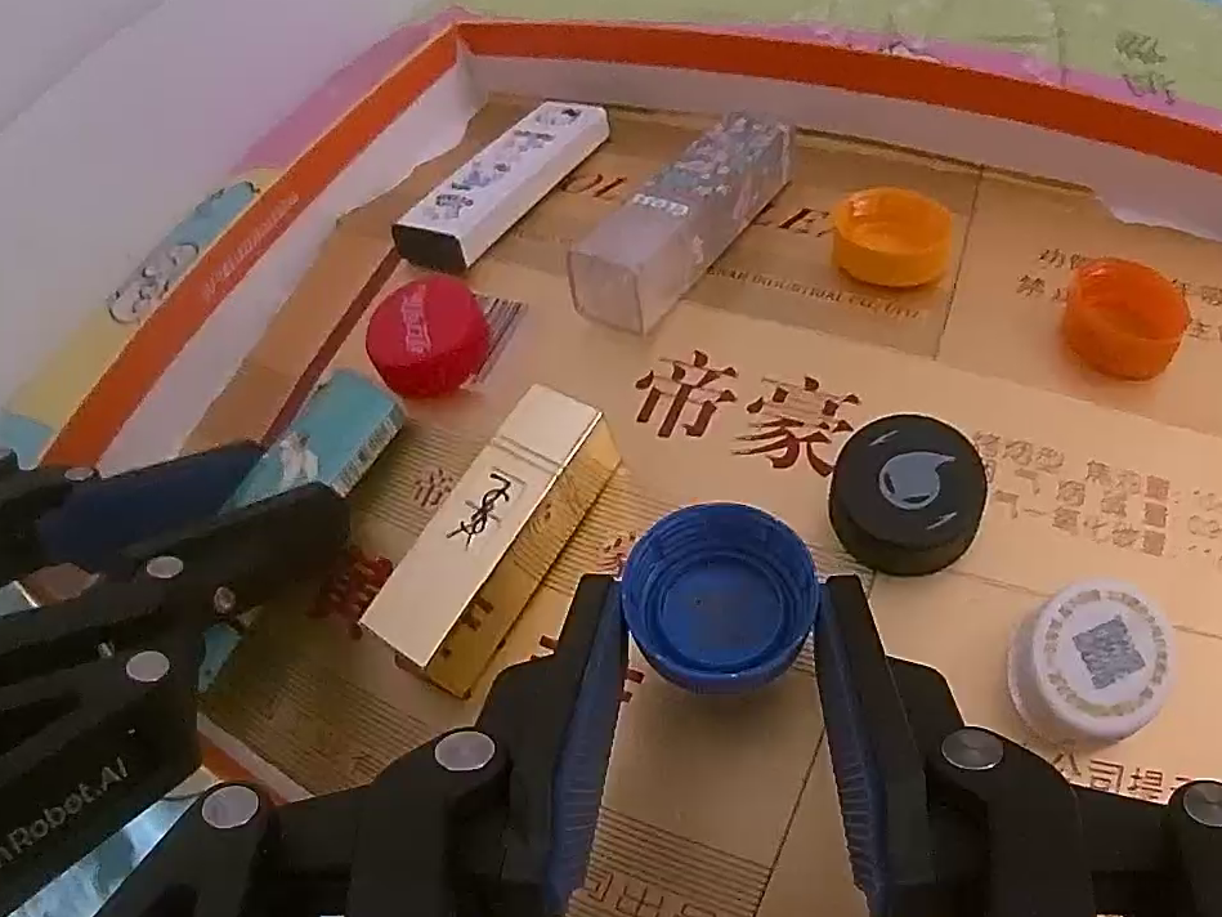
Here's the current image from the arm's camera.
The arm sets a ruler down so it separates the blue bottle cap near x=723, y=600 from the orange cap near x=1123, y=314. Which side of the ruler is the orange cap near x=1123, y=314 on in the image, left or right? Right
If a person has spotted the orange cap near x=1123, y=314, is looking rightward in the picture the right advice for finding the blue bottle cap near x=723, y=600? No
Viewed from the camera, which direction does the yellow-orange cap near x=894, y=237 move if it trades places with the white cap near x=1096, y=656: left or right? Right
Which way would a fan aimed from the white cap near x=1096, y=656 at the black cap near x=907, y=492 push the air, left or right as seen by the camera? Left
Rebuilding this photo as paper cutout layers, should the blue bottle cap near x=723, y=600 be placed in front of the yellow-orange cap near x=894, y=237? Yes
